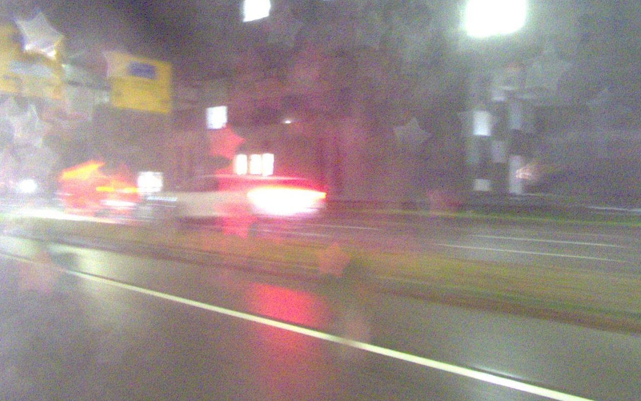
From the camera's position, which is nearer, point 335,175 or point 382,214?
point 382,214

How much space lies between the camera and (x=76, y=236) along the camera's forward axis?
1062 centimetres

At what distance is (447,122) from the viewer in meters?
28.8

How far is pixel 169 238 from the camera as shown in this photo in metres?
9.77

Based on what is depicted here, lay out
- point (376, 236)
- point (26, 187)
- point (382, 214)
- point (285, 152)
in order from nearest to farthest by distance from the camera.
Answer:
point (376, 236)
point (382, 214)
point (285, 152)
point (26, 187)

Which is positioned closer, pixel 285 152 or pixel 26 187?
pixel 285 152

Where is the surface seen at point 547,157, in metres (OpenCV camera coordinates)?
(18.44, -3.55, 42.98)

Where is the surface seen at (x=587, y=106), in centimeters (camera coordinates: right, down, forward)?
(2087, -727, 4133)

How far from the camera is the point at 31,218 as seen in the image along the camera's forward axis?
48.0ft

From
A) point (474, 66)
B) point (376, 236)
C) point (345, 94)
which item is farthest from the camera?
point (345, 94)

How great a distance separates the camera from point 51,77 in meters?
22.1

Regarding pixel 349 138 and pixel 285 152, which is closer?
pixel 349 138

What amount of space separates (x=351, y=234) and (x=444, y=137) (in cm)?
1736

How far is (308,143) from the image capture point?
33.9 meters

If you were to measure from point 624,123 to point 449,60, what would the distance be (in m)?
19.5

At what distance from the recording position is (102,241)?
991 centimetres

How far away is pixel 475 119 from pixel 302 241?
68.0 ft

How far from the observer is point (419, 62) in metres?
24.4

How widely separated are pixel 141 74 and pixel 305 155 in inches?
486

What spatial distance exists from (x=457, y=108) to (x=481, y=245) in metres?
18.8

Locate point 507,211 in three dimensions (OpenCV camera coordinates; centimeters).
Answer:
(827, 45, 2339)

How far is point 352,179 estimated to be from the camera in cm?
3225

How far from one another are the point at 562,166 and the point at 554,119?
3742 millimetres
